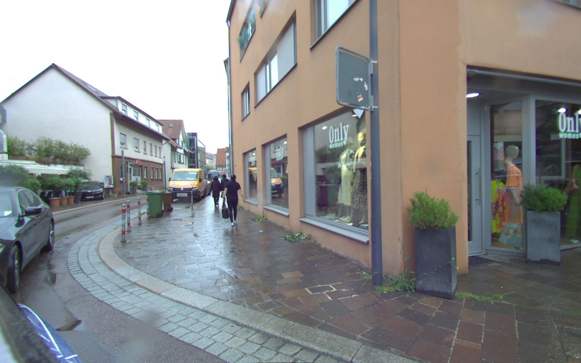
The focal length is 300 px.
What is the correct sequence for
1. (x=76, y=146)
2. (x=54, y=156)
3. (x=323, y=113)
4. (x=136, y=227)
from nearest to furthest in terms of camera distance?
(x=323, y=113) → (x=136, y=227) → (x=54, y=156) → (x=76, y=146)

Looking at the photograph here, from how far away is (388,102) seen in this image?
4200 mm

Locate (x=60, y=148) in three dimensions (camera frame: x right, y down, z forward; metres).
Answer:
(-17.26, -2.38, 23.08)

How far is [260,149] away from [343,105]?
244 inches

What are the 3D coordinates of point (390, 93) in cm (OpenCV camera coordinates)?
(144, -116, 416)

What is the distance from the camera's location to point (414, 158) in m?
3.93

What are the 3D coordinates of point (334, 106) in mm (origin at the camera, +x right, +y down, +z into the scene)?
(929, -1372, 5727)

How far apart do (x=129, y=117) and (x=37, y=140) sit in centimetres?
743

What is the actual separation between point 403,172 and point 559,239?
2.70 metres

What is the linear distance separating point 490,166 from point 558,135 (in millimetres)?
18754

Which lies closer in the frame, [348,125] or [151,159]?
[348,125]

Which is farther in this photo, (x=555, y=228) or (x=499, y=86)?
(x=499, y=86)

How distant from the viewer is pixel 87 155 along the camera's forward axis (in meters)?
25.9

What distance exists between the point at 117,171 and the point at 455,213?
95.0ft

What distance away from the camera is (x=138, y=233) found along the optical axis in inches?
426

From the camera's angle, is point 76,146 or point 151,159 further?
point 151,159

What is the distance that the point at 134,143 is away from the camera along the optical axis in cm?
3112

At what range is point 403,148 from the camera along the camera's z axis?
156 inches

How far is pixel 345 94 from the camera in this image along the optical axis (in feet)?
11.8

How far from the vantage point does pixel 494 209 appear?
528 centimetres

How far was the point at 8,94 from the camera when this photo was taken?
25.0m

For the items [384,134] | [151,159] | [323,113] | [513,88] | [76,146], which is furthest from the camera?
[151,159]

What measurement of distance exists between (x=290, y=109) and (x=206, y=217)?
5459mm
